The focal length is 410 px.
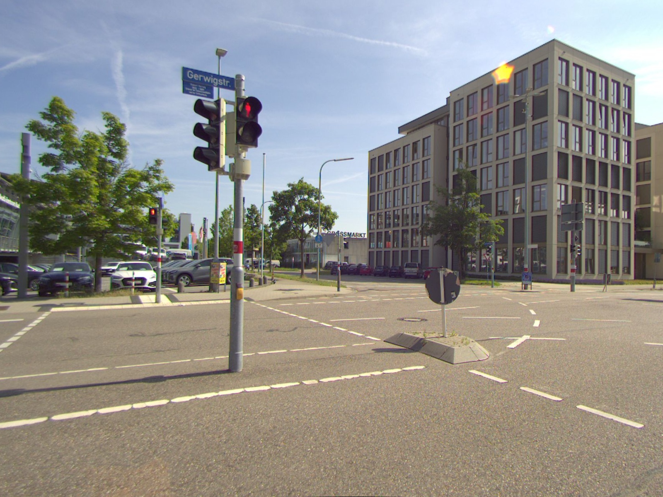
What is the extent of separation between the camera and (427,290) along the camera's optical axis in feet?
22.5

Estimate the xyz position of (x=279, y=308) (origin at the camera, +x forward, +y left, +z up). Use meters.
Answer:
(12.16, 1.52, -1.70)

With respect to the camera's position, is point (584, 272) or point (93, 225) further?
point (584, 272)

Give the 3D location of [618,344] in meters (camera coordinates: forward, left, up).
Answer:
(6.82, -5.02, -1.62)

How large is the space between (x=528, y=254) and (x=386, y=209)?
103 ft

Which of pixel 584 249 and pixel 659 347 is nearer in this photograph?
pixel 659 347

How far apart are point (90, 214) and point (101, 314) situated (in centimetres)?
567

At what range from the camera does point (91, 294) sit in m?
15.1

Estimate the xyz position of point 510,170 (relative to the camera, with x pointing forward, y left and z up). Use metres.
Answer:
(49.87, -22.49, 9.39)

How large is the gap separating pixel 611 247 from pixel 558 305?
1830 inches

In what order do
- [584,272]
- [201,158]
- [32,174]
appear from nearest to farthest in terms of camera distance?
[201,158] < [32,174] < [584,272]

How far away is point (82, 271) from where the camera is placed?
57.6 feet

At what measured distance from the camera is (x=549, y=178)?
44948 millimetres

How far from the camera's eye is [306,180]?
33.5 m

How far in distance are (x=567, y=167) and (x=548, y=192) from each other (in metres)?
4.54

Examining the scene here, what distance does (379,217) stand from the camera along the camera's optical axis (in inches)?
3053

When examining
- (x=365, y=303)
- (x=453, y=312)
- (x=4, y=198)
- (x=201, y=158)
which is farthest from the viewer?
(x=4, y=198)

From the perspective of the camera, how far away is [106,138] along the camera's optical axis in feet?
54.7

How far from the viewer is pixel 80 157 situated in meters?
14.6

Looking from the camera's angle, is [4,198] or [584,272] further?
[584,272]

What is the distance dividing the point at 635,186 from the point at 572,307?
213ft

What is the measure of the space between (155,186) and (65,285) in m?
4.76

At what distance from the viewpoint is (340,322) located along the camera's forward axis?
921cm
